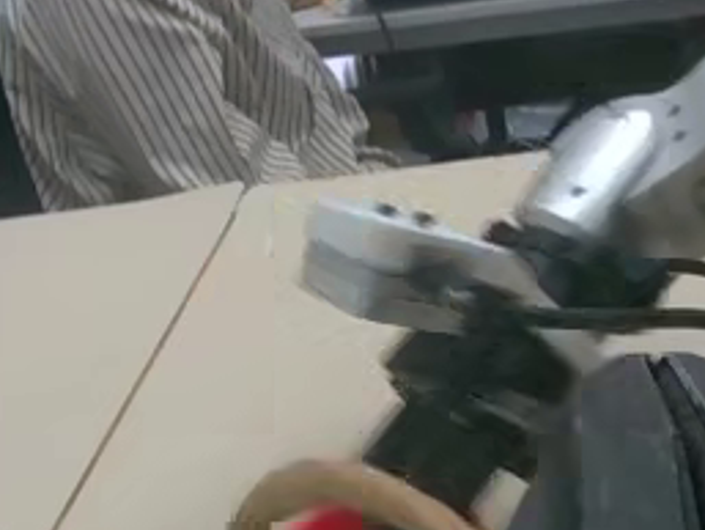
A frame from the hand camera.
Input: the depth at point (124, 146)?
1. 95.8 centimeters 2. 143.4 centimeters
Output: 1.
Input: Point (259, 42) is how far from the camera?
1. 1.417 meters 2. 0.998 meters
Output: 2.
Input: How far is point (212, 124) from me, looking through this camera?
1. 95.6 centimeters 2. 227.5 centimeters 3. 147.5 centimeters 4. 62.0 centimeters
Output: 1.
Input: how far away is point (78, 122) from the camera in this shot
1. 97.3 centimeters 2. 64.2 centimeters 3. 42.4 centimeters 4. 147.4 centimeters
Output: 1.
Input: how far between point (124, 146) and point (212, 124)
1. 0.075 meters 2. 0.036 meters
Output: 1.
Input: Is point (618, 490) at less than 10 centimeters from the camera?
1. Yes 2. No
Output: 1.
